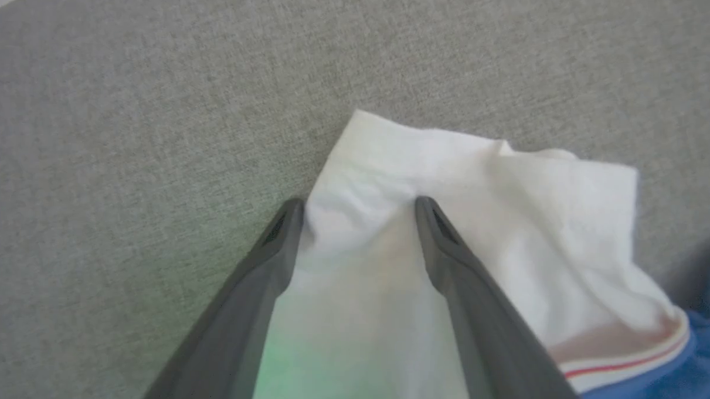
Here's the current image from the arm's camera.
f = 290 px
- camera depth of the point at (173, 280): 0.09 meters
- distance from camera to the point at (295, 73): 0.10 meters
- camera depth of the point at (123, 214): 0.09 meters
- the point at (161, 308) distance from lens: 0.09 meters
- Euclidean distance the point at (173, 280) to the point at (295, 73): 0.08 meters
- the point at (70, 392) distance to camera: 0.10 meters
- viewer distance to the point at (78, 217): 0.09 meters
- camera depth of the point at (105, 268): 0.09 meters
